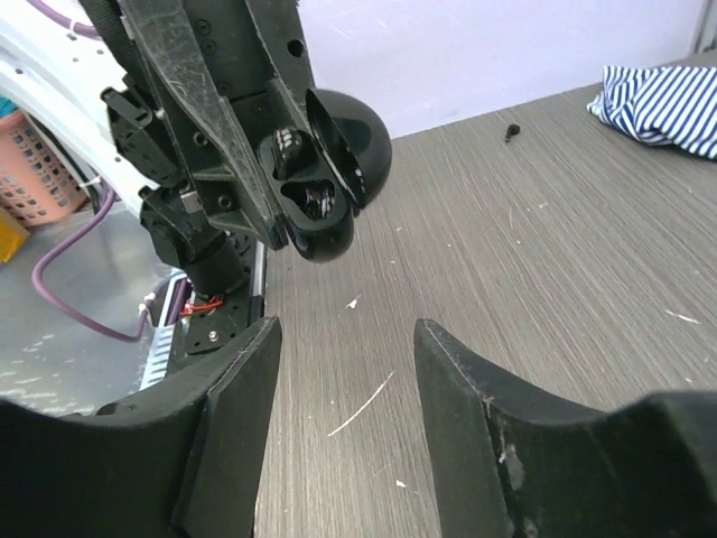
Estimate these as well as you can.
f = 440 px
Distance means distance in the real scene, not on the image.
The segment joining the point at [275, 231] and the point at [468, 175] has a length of 0.474 m.
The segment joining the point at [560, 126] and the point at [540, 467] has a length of 0.651 m.
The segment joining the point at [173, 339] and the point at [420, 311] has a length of 0.270 m.
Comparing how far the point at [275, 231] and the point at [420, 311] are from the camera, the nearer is the point at [275, 231].
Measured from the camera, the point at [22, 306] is 0.606 m away.
